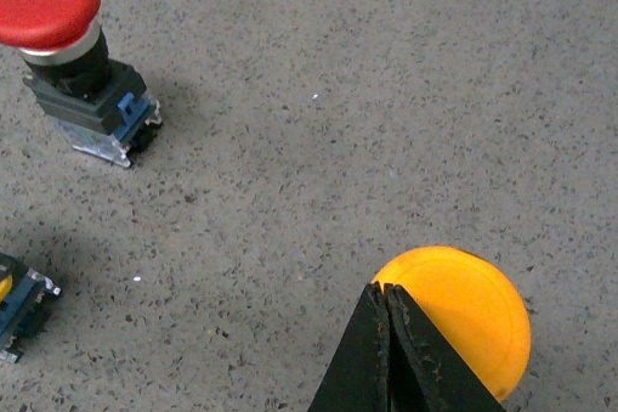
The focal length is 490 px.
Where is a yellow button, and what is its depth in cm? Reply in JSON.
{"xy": [472, 312], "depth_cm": 10.8}
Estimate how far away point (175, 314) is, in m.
0.187
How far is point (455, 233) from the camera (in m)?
0.207
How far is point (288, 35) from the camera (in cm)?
27.0
